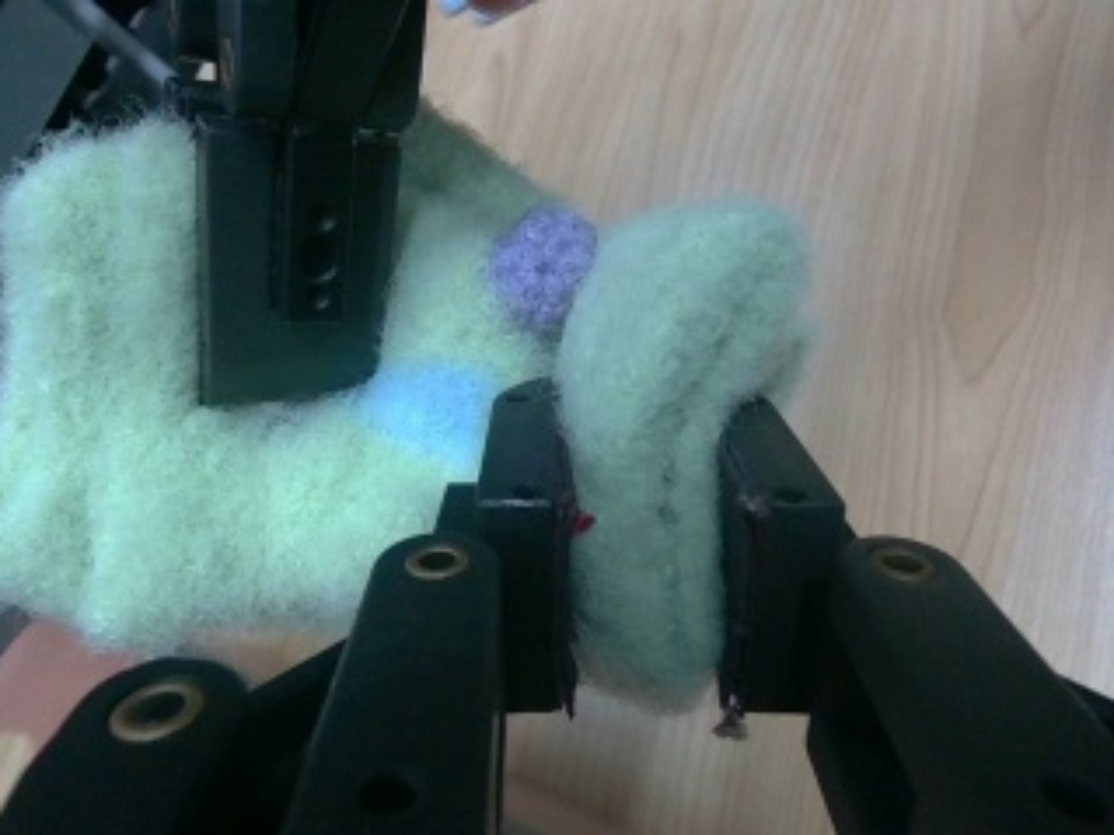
1. 0.85 inches: is the little purple pompom wider than that?
A. Yes
B. No
B
